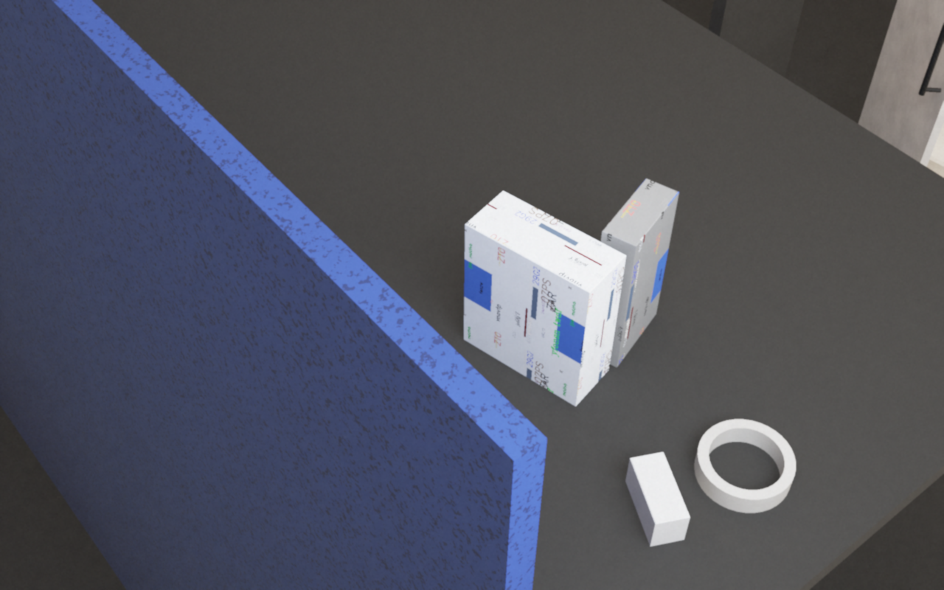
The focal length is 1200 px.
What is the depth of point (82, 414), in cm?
156.4
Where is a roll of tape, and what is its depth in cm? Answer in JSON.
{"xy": [734, 493], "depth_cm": 118.1}
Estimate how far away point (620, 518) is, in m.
1.188
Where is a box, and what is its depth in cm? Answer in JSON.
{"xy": [643, 259], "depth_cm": 122.3}
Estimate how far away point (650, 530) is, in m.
1.157
